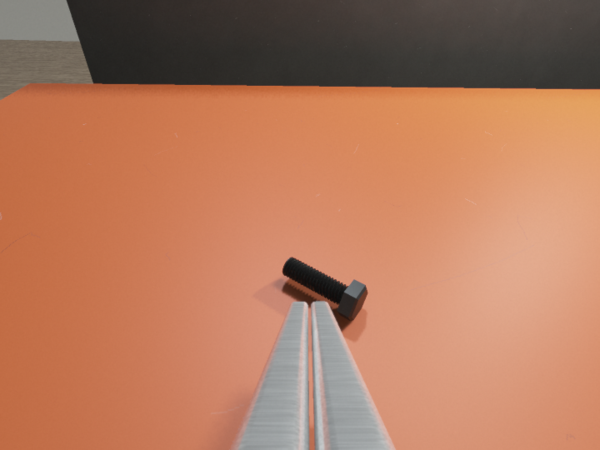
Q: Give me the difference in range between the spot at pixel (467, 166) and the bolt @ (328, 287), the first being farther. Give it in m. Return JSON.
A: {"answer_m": 0.120}
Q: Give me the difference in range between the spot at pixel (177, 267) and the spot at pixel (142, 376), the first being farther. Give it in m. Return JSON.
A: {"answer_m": 0.043}
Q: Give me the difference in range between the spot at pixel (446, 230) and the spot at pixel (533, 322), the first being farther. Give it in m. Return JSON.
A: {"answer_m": 0.050}
